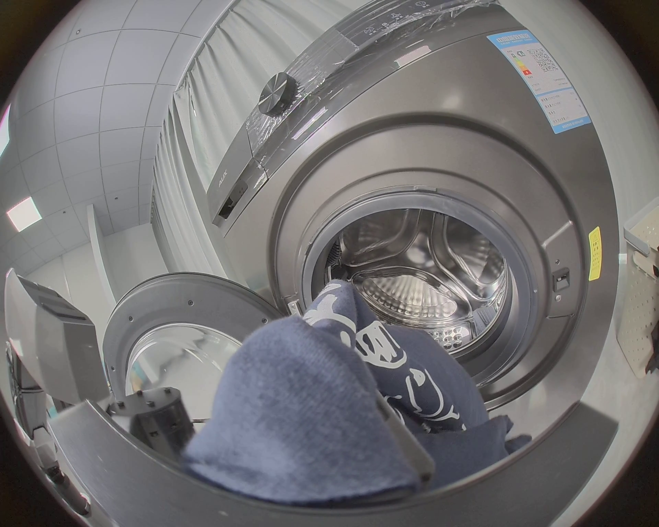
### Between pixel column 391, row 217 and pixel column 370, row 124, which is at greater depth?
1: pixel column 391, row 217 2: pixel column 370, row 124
1

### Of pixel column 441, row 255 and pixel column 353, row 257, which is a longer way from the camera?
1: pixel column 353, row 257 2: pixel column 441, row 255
1

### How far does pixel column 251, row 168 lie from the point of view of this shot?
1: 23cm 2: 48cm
1

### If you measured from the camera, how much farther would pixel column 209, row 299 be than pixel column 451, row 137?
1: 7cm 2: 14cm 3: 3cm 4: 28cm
2

